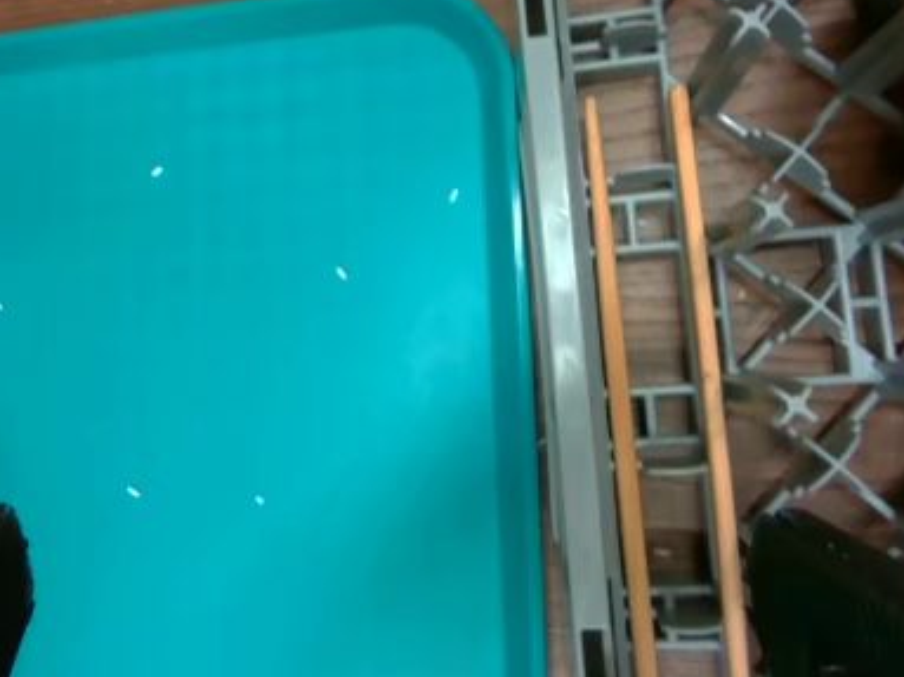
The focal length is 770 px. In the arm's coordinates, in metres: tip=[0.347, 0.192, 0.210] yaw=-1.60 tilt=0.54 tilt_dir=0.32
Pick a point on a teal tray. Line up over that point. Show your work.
Teal tray: pixel (204, 260)
Going straight down, the gripper lands at: (501, 402)
Error right in the picture ≈ -0.128 m
Error up in the picture ≈ 0.057 m
Picture right, in the arm's axes = (cos(yaw), sin(yaw)) = (cos(-1.60), sin(-1.60)) = (-0.029, -1.000)
Picture up, in the arm's axes = (-sin(yaw), cos(yaw)) = (1.000, -0.029)
Move = error right × picture right + error up × picture up = -0.128 × (-0.029, -1.000) + 0.057 × (1.000, -0.029) = (0.061, 0.126) m
Target = tip + move = (0.347, 0.192) + (0.061, 0.126) = (0.408, 0.318) m
Length of the move = √(0.061² + 0.126²) = 0.140 m
Lined up before moving (within 0.02 m)? 0.140 ≥ 0.02, so no
